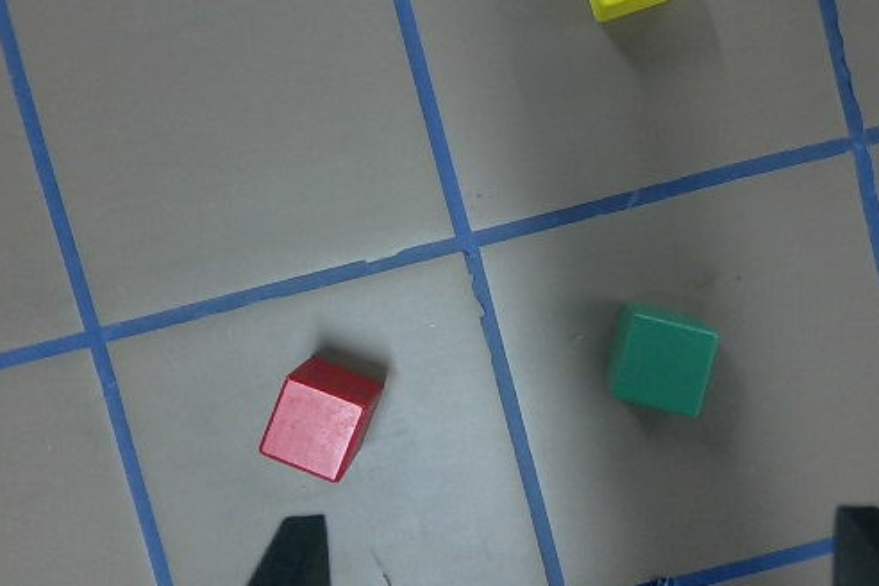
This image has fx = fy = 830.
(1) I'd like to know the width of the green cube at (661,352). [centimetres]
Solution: 5 cm
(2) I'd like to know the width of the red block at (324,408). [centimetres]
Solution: 5 cm
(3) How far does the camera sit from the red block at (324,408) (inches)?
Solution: 18 in
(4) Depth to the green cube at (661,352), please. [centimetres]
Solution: 45 cm
